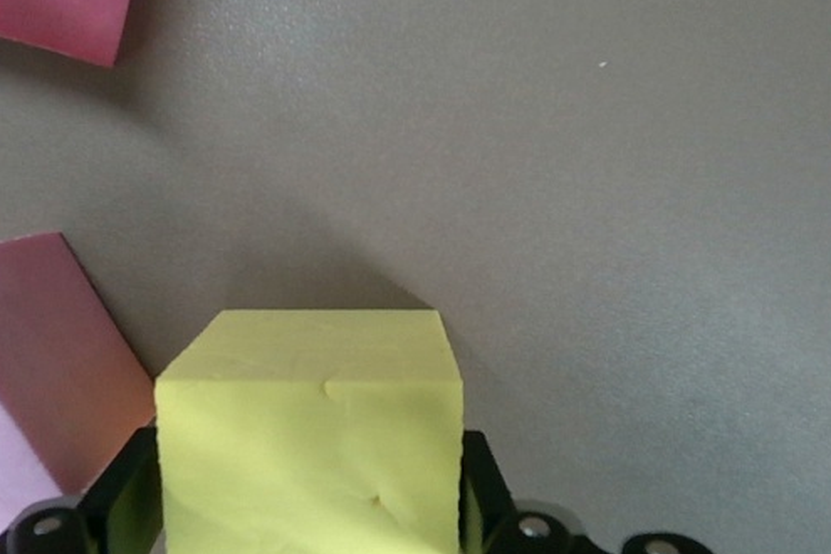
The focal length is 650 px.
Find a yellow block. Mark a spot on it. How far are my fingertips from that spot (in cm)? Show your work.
Where the fingertips would meet: at (308, 479), depth ≈ 16.4 cm
Yellow block: at (308, 454), depth ≈ 13.0 cm
Forward = object depth − fingertip depth = 13.0 − 16.4 = -3.4 cm
Right of the fingertips ≈ 0.2 cm
Down from the fingertips ≈ -1.8 cm
Distance = √(forward² + right² + down²) = √((-3.4)² + 0.2² + (-1.8)²) = 3.9 cm
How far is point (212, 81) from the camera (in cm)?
18.4
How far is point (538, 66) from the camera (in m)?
0.178
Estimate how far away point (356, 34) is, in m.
0.180
